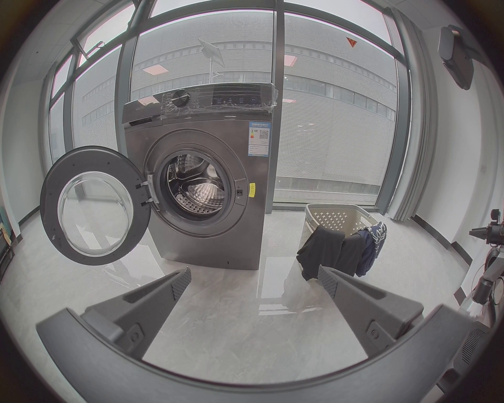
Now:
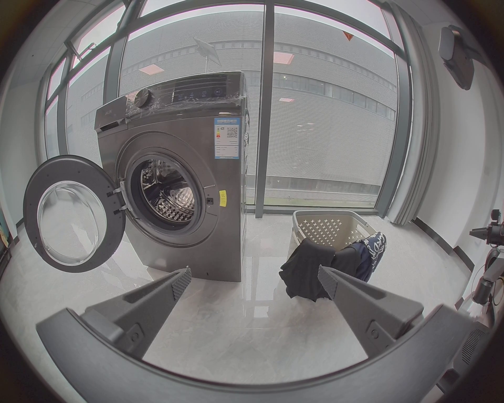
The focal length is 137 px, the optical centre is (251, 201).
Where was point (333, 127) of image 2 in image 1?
[337, 129]
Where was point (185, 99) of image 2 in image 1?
[224, 103]
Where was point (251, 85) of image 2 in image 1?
hidden
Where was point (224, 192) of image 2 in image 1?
[253, 184]
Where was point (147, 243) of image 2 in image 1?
[170, 234]
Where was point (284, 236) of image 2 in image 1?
[293, 230]
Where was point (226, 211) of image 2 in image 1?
[254, 201]
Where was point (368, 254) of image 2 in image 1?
[372, 240]
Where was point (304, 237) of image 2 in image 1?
[318, 224]
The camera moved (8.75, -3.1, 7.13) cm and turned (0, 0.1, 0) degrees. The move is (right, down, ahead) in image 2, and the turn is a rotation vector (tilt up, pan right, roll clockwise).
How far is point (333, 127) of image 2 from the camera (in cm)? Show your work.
In image 1: (337, 129)
Lens distortion: too large to triangulate
Estimated depth ≈ 98.6 cm
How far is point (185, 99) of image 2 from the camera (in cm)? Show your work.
In image 1: (224, 103)
Lens distortion: too large to triangulate
Estimated depth ≈ 28.1 cm
